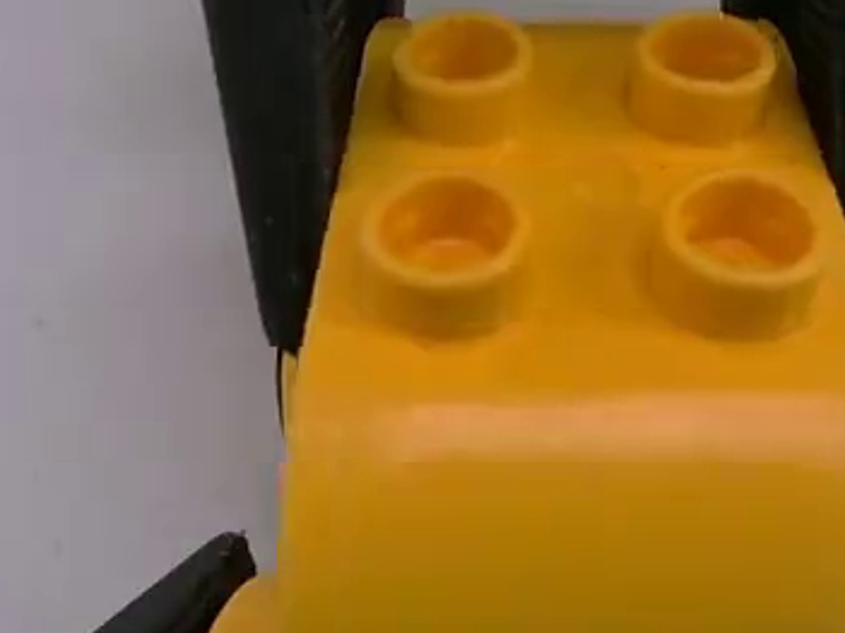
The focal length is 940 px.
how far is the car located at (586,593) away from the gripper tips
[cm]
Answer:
4.9 cm
